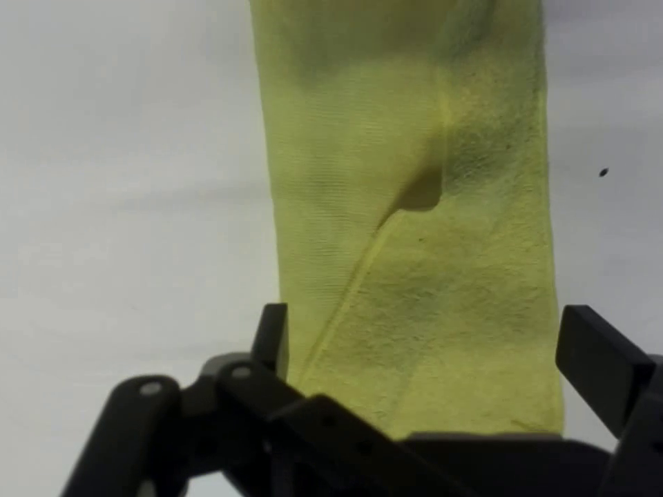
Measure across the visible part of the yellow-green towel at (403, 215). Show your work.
True size ≈ 14.3 cm
Edges: (276, 222), (548, 208)
Size in the image = √((548 - 276)² + (222 - 208)²) = 272 px
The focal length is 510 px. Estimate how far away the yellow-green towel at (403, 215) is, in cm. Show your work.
Depth = focal length × true size / size in the image = 510 × 14.3 / 272 = 26.8 cm
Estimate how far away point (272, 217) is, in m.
0.277
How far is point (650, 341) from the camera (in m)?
0.287
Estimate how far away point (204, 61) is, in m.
0.249
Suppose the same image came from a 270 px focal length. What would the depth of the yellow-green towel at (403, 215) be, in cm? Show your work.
Depth = focal length × true size / size in the image = 270 × 14.3 / 272 = 14.2 cm
